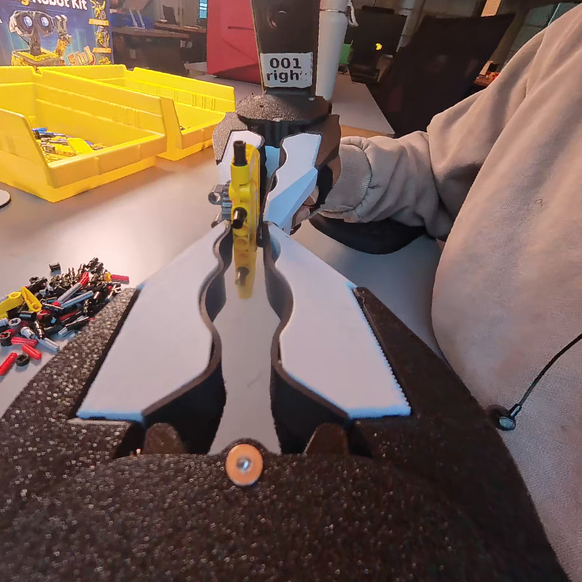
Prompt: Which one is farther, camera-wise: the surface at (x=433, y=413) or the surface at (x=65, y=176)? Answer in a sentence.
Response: I'd go with the surface at (x=65, y=176).

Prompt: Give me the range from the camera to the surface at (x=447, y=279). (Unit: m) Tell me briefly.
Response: Close to 0.300 m.

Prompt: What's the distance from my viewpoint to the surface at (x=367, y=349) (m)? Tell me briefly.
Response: 0.082 m or so.

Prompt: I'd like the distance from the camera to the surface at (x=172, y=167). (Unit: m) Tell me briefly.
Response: 0.497 m, roughly.

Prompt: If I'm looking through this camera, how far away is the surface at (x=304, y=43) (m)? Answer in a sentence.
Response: It's roughly 0.215 m from the lens.

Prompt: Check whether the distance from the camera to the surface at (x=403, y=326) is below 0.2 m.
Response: yes

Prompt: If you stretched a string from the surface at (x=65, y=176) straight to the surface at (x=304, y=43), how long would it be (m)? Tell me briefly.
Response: Estimated: 0.296 m.

